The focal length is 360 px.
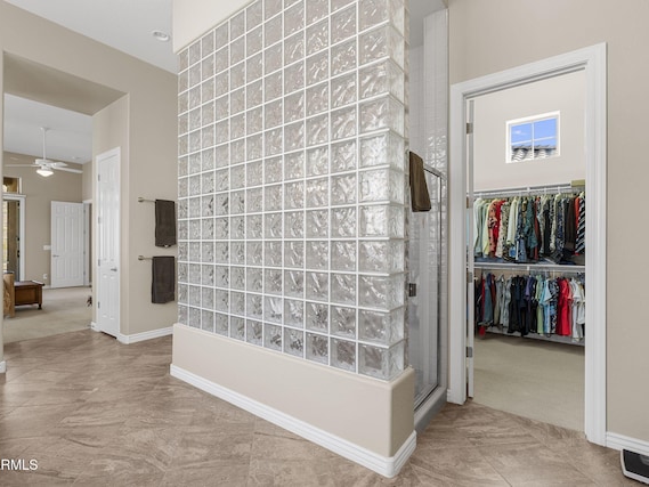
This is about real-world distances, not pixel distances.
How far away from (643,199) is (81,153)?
9365 millimetres

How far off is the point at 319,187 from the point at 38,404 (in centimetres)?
243

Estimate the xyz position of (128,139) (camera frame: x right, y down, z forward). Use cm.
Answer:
(-216, -114, 389)

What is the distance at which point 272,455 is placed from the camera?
185 cm

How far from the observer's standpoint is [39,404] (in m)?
2.41

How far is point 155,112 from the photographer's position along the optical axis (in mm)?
4145

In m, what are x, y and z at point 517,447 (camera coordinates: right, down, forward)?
(1.04, 1.11, 1.94)

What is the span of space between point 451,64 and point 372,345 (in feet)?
6.53

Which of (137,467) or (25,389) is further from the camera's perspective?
(25,389)

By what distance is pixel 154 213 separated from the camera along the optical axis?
4137 millimetres

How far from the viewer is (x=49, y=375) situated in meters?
2.93

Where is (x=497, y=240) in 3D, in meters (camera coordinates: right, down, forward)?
(2.01, -0.04, 4.16)

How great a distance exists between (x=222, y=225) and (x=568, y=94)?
4.28 m

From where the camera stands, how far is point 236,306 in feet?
8.08

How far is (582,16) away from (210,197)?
255 centimetres

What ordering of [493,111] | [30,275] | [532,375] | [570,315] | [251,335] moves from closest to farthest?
[251,335] < [532,375] < [570,315] < [493,111] < [30,275]

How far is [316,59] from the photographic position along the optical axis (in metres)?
2.01

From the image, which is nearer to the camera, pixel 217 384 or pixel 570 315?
pixel 217 384

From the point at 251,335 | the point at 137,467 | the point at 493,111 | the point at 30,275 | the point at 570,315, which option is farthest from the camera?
the point at 30,275

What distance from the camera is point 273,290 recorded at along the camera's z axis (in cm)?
222

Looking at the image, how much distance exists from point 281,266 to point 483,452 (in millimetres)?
1491

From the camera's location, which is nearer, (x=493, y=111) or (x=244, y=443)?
(x=244, y=443)

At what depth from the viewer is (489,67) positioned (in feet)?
7.62
